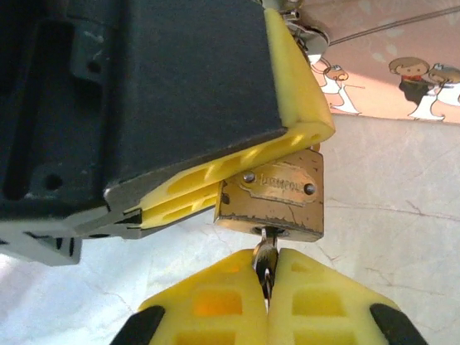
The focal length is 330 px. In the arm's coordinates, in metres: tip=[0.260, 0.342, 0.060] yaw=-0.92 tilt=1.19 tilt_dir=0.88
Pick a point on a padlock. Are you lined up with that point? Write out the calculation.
Padlock: at (278, 195)
Where the gripper would land if lowered vertically: (266, 270)
Error right in the picture ~ 0.012 m
Error up in the picture ~ 0.015 m
Picture right, in the arm's axes = (cos(yaw), sin(yaw)) = (cos(-0.92), sin(-0.92)) = (0.606, -0.796)
Picture up, in the arm's axes = (-sin(yaw), cos(yaw)) = (0.796, 0.606)
Move = error right * picture right + error up * picture up = 0.012 * (0.606, -0.796) + 0.015 * (0.796, 0.606) = (0.019, 0.000) m
Target = tip + move = (0.260, 0.342) + (0.019, 0.000) = (0.279, 0.342) m
Length of the move = sqrt(0.019**2 + 0.000**2) = 0.019 m
Lined up (within 0.02 m)? 0.019 < 0.02, so yes
